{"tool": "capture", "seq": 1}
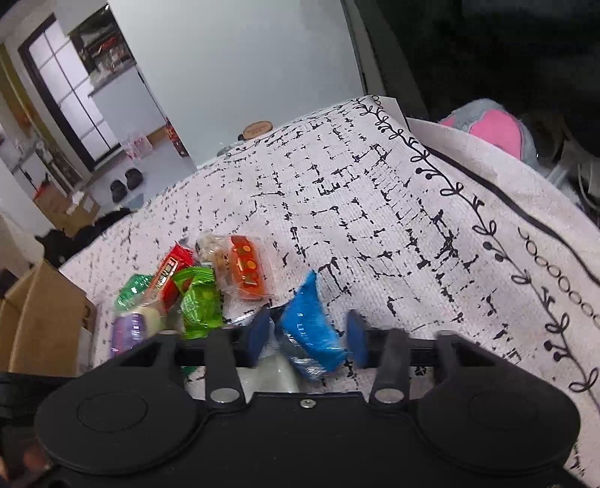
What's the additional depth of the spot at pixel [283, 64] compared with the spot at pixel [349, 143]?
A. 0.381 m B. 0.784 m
B
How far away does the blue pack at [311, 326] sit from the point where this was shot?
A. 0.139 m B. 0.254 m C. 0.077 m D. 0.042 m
A
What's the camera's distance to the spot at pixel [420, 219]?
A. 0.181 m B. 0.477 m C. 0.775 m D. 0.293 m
A
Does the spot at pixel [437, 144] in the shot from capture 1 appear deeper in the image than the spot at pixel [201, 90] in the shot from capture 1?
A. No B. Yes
A
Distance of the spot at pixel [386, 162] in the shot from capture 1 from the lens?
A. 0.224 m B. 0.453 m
A
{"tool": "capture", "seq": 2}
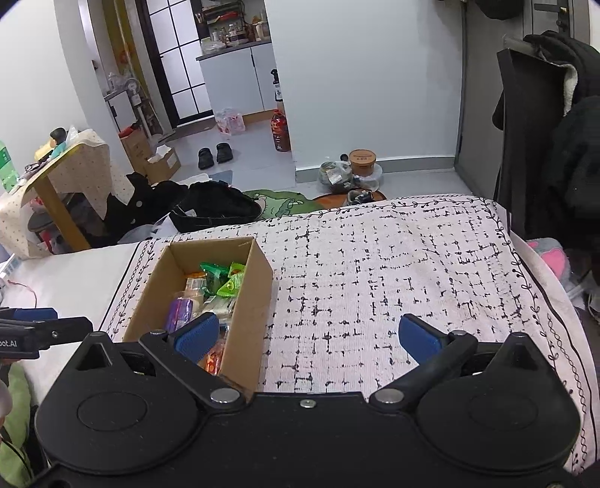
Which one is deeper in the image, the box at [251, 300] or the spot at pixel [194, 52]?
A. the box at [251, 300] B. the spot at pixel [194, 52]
B
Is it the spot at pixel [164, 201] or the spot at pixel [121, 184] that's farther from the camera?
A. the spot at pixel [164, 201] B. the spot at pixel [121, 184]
A
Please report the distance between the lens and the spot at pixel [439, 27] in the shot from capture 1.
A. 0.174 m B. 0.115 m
A
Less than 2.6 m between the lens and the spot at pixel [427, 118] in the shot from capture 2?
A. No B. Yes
B
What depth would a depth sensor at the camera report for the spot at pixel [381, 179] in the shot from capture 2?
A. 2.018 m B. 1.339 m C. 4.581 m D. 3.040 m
B
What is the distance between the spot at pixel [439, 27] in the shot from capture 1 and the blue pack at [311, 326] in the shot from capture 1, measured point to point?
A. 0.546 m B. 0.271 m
B
